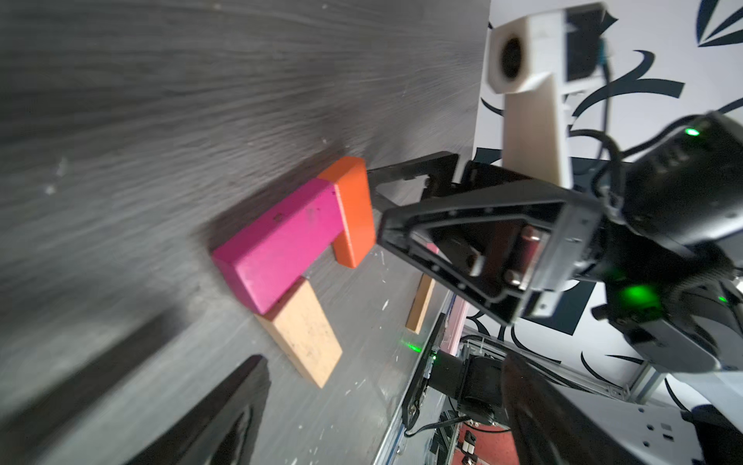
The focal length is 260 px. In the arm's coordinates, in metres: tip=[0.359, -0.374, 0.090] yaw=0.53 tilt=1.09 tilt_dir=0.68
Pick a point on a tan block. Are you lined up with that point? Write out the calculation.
Tan block: at (305, 334)
Where the gripper would land if lowered straight down: (281, 325)
Offset right in the image ≈ 0.015 m
Offset up in the image ≈ -0.017 m
Image right, in the arm's axes = (cos(yaw), sin(yaw)) = (cos(0.53), sin(0.53)) = (0.863, 0.506)
Image up, in the arm's axes = (-sin(yaw), cos(yaw)) = (-0.506, 0.863)
Move = offset right × image right + offset up × image up = 0.015 × (0.863, 0.506) + (-0.017) × (-0.506, 0.863) = (0.022, -0.007) m
Target = tip + move = (0.359, -0.374) + (0.022, -0.007) = (0.381, -0.381) m
Length of the move = √(0.022² + (-0.007)²) = 0.023 m
Lined up (within 0.02 m)? 0.023 ≥ 0.02, so no
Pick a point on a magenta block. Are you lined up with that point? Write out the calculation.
Magenta block: at (281, 241)
Where the gripper would land if lowered straight down: (281, 325)
Offset right in the image ≈ 0.003 m
Offset up in the image ≈ 0.037 m
Image right, in the arm's axes = (cos(yaw), sin(yaw)) = (cos(0.53), sin(0.53)) = (0.863, 0.506)
Image up, in the arm's axes = (-sin(yaw), cos(yaw)) = (-0.506, 0.863)
Move = offset right × image right + offset up × image up = 0.003 × (0.863, 0.506) + 0.037 × (-0.506, 0.863) = (-0.016, 0.033) m
Target = tip + move = (0.359, -0.374) + (-0.016, 0.033) = (0.343, -0.341) m
Length of the move = √((-0.016)² + 0.033²) = 0.037 m
Lined up (within 0.02 m)? 0.037 ≥ 0.02, so no
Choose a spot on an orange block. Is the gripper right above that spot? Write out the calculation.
Orange block: at (354, 209)
Where the gripper would land if lowered straight down: (281, 325)
Offset right in the image ≈ 0.055 m
Offset up in the image ≈ 0.037 m
Image right, in the arm's axes = (cos(yaw), sin(yaw)) = (cos(0.53), sin(0.53)) = (0.863, 0.506)
Image up, in the arm's axes = (-sin(yaw), cos(yaw)) = (-0.506, 0.863)
Move = offset right × image right + offset up × image up = 0.055 × (0.863, 0.506) + 0.037 × (-0.506, 0.863) = (0.029, 0.060) m
Target = tip + move = (0.359, -0.374) + (0.029, 0.060) = (0.388, -0.314) m
Length of the move = √(0.029² + 0.060²) = 0.067 m
Lined up (within 0.02 m)? 0.067 ≥ 0.02, so no
